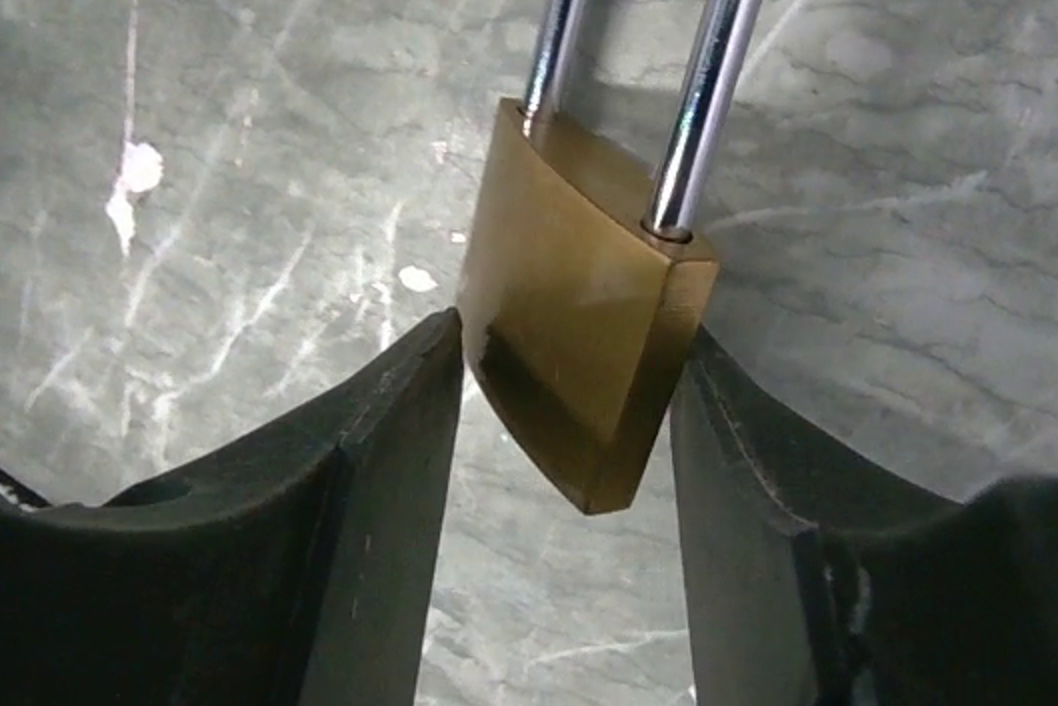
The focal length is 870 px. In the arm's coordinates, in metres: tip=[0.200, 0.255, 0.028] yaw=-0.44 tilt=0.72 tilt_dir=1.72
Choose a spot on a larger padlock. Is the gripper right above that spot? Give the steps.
Larger padlock: at (589, 263)
Where the gripper would land: (562, 332)
Gap right in the image ~ 0.013 m
Gap up in the image ~ 0.018 m
Image right, in the arm's axes = (cos(yaw), sin(yaw)) = (cos(-0.44), sin(-0.44)) = (0.905, -0.426)
Image up, in the arm's axes = (-sin(yaw), cos(yaw)) = (0.426, 0.905)
Move = gap right * image right + gap up * image up = 0.013 * (0.905, -0.426) + 0.018 * (0.426, 0.905) = (0.019, 0.011) m
New position = tip + move = (0.200, 0.255) + (0.019, 0.011) = (0.219, 0.266) m
Distance to move = sqrt(0.019**2 + 0.011**2) = 0.022 m
Lined up (within 0.02 m)? 0.022 >= 0.02, so no
